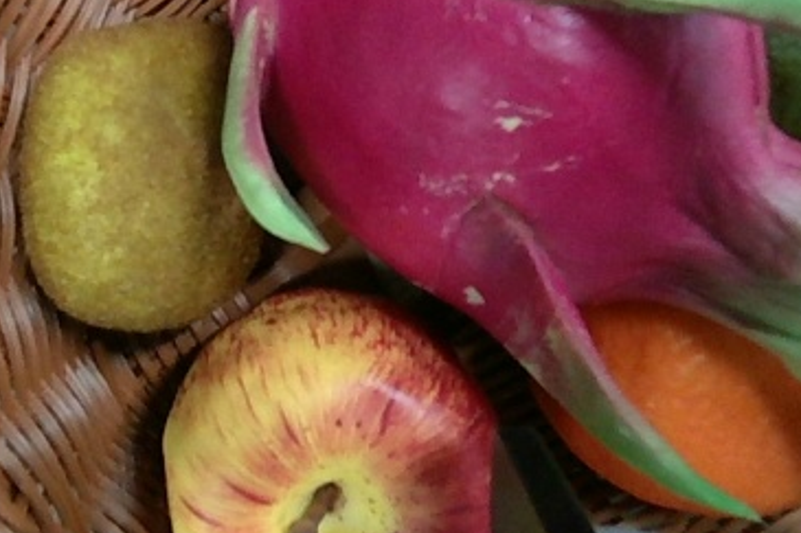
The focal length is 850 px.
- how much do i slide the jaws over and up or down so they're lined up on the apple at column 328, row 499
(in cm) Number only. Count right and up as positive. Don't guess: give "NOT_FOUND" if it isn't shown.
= +1.7, -0.7
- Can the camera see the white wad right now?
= No
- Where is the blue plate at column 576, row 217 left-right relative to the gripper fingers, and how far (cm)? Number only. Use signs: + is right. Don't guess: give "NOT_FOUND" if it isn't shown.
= NOT_FOUND
